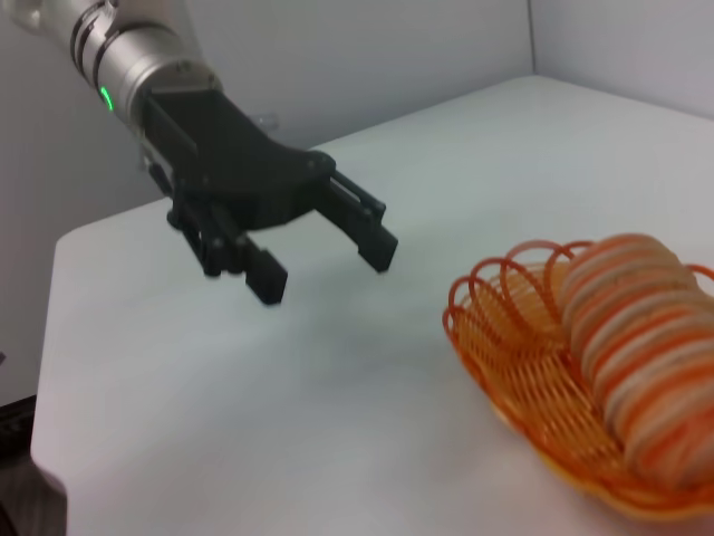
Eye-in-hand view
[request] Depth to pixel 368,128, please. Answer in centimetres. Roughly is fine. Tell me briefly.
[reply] Roughly 87 cm.
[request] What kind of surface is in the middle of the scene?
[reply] It is a plain white tabletop with a rounded corner.
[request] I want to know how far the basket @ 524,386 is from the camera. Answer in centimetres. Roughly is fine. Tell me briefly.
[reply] Depth: 36 cm.
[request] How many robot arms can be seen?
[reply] There is one robot arm in view.
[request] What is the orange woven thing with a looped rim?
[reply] A basket
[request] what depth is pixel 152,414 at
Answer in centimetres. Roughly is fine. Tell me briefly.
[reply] I'd estimate 43 cm.
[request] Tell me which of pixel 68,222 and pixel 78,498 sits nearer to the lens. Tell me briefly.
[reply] Pixel 78,498 is nearer.
